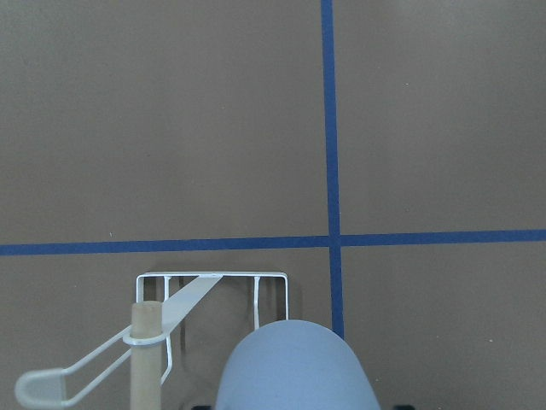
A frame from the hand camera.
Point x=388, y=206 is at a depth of 353 mm.
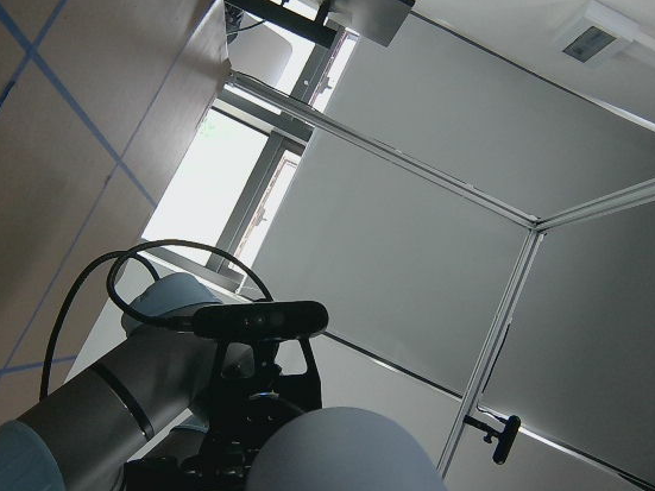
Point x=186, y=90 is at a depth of 1137 mm.
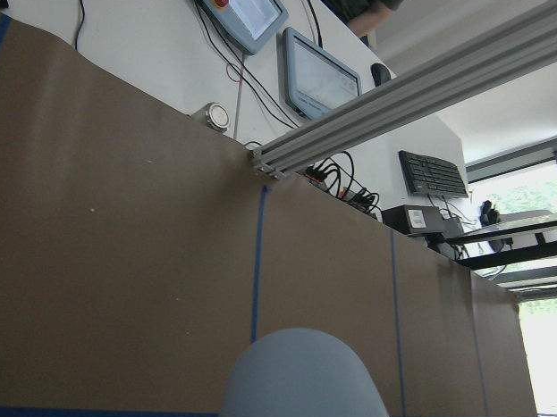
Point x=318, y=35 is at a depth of 1007 mm.
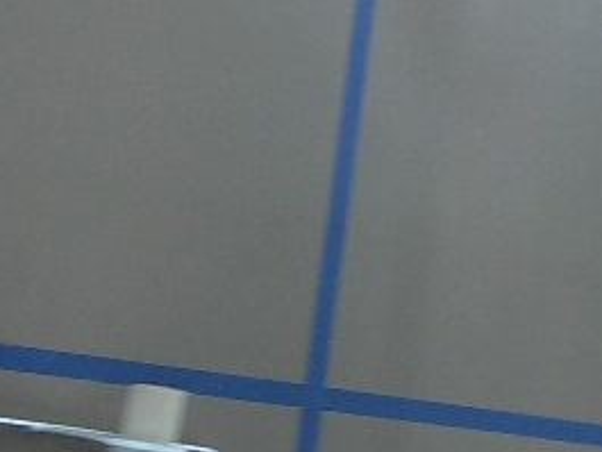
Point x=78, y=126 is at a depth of 454 mm.
